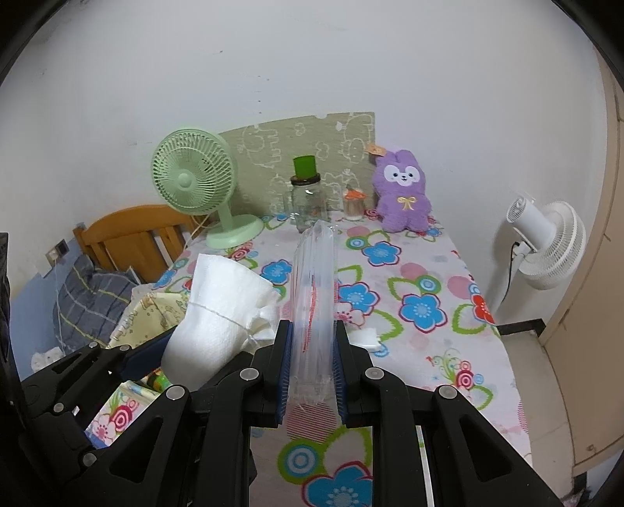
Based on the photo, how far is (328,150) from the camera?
1.970ft

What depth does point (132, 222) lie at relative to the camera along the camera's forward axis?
2.530ft

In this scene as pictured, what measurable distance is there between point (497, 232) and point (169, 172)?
98.8cm

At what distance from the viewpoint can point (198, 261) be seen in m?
0.138

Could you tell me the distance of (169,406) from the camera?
0.189 ft

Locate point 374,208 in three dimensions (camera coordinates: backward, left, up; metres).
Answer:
(-0.680, -0.189, 0.175)

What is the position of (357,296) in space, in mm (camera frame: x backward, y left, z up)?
(-400, -80, -49)

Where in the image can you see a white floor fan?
(546, 242)

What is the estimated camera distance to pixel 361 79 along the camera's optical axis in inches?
18.35

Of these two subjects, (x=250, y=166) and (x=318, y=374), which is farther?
(x=250, y=166)

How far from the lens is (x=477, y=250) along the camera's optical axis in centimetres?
70.0

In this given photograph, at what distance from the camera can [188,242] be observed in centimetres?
83.2

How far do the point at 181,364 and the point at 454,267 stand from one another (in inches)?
18.73

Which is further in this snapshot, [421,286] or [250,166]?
[250,166]

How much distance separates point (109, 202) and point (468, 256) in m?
1.481

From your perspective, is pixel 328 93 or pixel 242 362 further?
pixel 328 93

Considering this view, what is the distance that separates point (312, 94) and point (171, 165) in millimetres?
391

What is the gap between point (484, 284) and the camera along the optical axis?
77.6 cm

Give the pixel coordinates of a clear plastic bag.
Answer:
(315,296)
